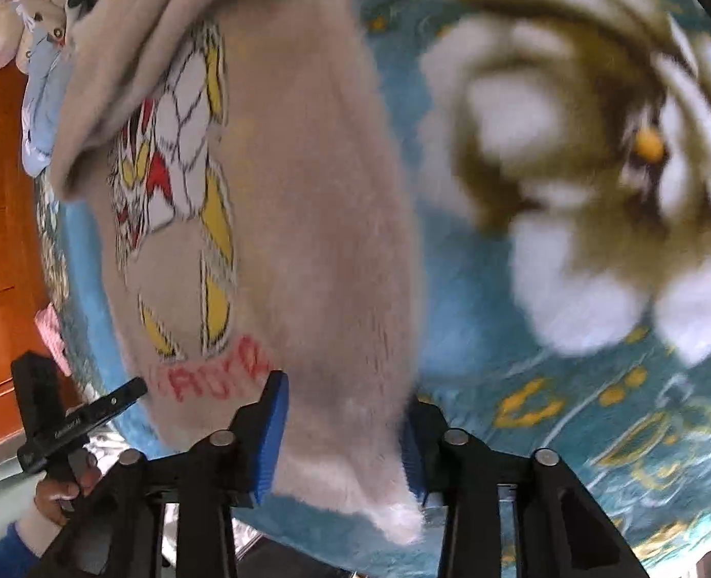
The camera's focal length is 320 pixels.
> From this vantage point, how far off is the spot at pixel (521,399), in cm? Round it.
9
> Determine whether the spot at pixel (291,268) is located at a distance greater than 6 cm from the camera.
Yes
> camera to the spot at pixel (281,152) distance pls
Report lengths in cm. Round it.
11
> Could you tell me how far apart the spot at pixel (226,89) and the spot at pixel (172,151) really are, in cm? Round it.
6
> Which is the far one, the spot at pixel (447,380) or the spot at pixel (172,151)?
spot at pixel (172,151)
